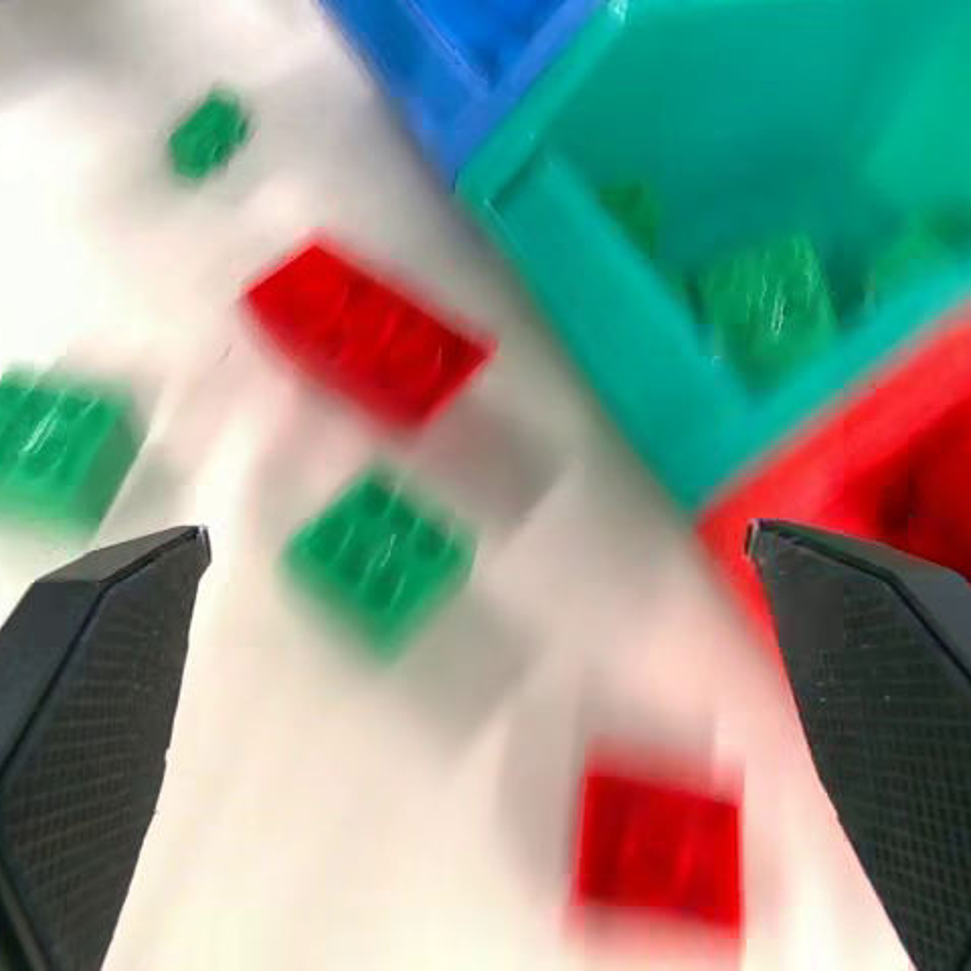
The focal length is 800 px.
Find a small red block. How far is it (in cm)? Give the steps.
Pixel: (658, 850)
Endpoints: (578, 832), (740, 866)
Size in the image = sqrt((740 - 578)^2 + (866 - 832)^2) = 166 px
True size: about 3.3 cm
Depth = focal length * true size / size in the image = 800 * 3.3 / 166 = 15.9 cm
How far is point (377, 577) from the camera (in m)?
0.18
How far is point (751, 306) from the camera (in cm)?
23.0
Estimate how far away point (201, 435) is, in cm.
22.1
